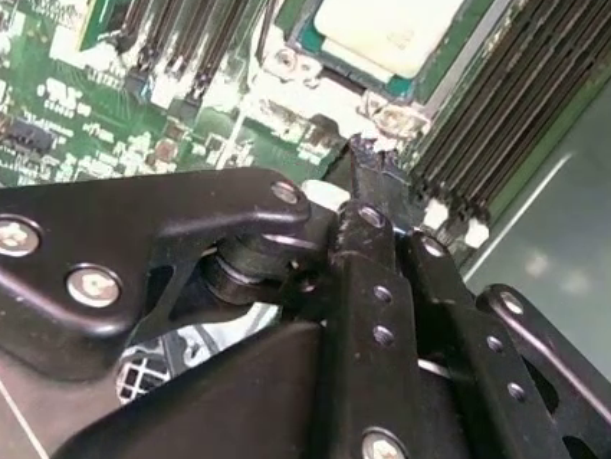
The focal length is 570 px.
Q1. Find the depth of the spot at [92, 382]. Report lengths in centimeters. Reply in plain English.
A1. Seen from the camera, the spot at [92, 382] lies at a depth of 7.0cm.

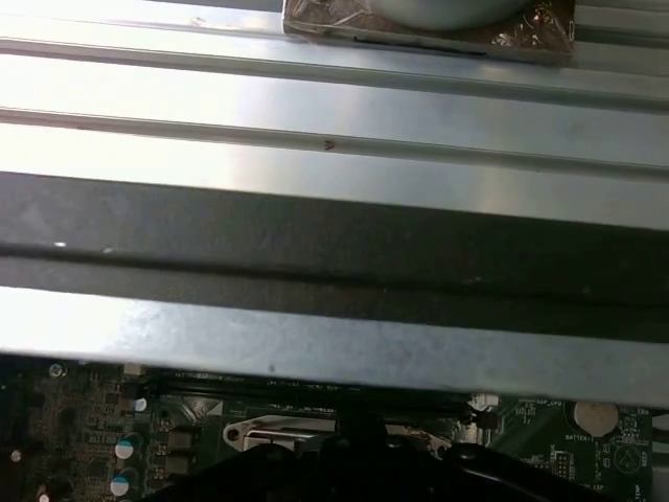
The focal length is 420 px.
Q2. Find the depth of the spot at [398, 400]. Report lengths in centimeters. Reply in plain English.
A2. Seen from the camera, the spot at [398, 400] lies at a depth of 18.1cm.

